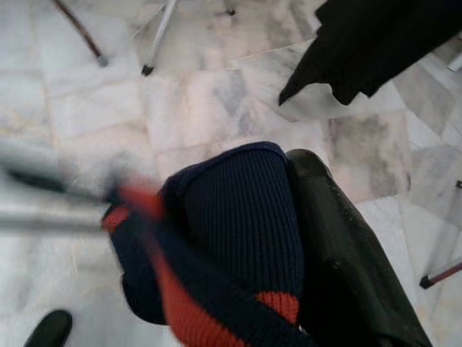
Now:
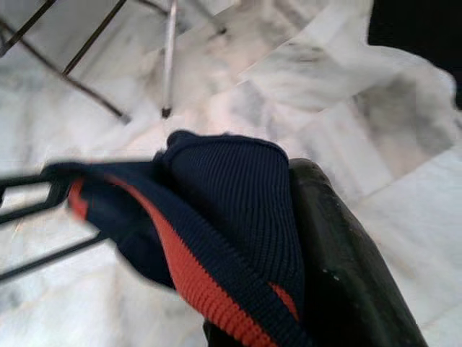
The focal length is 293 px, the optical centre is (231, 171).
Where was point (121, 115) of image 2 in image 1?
[100, 55]
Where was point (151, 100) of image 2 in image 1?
[137, 52]
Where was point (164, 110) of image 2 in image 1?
[146, 67]
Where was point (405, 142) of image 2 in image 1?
[358, 176]
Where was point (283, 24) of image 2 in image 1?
[290, 29]
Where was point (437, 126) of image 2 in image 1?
[390, 173]
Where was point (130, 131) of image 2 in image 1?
[104, 75]
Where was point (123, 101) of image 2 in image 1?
[107, 43]
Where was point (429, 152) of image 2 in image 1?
[375, 192]
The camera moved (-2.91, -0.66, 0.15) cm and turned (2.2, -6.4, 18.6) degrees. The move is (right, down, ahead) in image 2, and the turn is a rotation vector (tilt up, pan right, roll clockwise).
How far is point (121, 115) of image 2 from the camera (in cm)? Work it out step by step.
In image 1: (100, 55)
Lens distortion: small
With the camera's turn undone = (100, 55) rotated by (-2.2, 6.4, -18.6) degrees = (112, 112)
Shift in x = 112 − 121 = -9 px, too small to triangulate
Depth ≈ 88.8 cm
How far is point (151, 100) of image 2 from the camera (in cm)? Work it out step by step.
In image 1: (137, 52)
Lens distortion: small
With the camera's turn undone = (137, 52) rotated by (-2.2, 6.4, -18.6) degrees = (143, 98)
Shift in x = 143 − 151 = -8 px, too small to triangulate
Depth ≈ 94.2 cm
